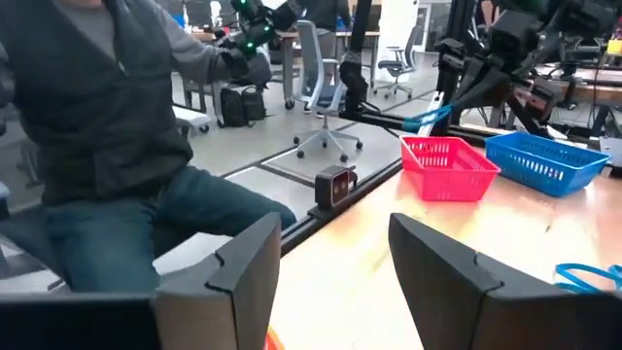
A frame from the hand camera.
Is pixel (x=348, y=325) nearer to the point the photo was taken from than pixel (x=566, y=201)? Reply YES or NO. YES
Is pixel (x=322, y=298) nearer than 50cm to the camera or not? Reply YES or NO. YES
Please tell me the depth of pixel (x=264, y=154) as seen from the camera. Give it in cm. about 292.5cm
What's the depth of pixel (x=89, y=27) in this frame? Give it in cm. about 63.9cm
